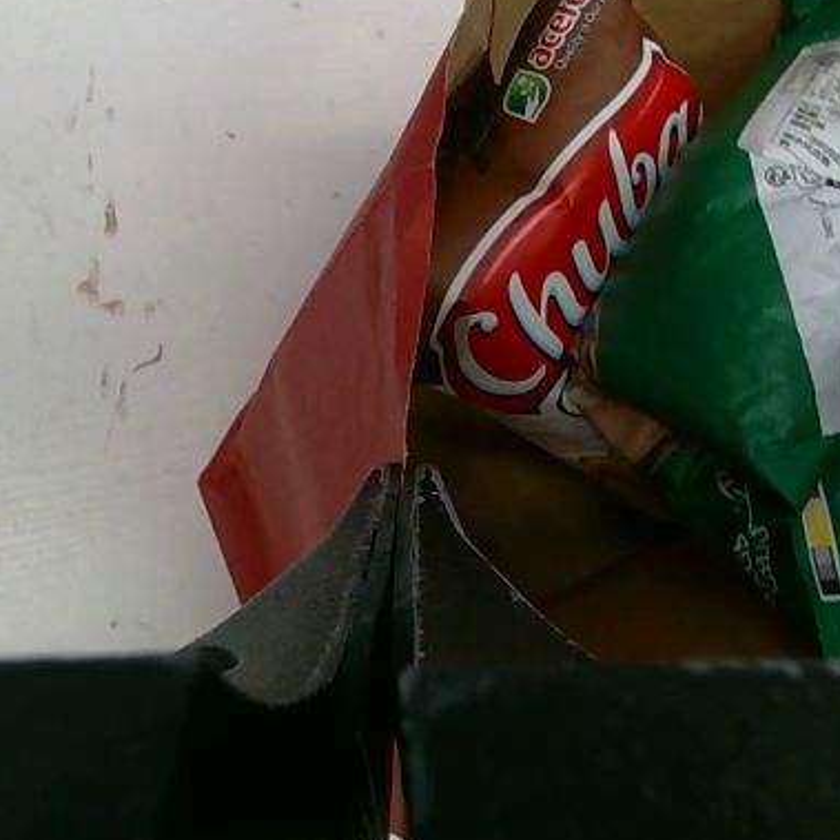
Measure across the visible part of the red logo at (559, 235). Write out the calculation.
Physical span ≈ 11.9 cm
Edges: (477, 403), (654, 43)
Apparent span = √((654 - 477)² + (403 - 43)²) = 401 px
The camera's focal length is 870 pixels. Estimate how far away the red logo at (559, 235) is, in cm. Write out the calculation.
Depth = focal length · physical span / apparent span = 870 · 11.9 / 401 = 25.8 cm
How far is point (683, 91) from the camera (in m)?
0.26
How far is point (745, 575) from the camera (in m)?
0.22
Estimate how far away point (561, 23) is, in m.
0.25
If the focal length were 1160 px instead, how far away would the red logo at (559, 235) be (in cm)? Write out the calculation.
Depth = focal length · physical span / apparent span = 1160 · 11.9 / 401 = 34.4 cm
